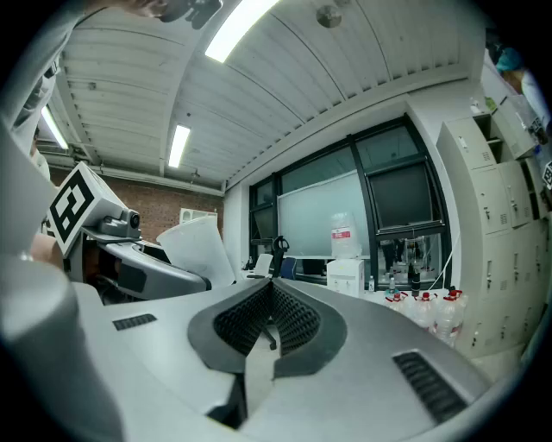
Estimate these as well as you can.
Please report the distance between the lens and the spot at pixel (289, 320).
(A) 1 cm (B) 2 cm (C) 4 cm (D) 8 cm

(D)

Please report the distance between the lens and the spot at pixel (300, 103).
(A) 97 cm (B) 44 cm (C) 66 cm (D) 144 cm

(D)

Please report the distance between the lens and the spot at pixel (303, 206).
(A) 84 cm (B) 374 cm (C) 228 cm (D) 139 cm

(C)

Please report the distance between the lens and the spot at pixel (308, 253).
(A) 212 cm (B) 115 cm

(A)

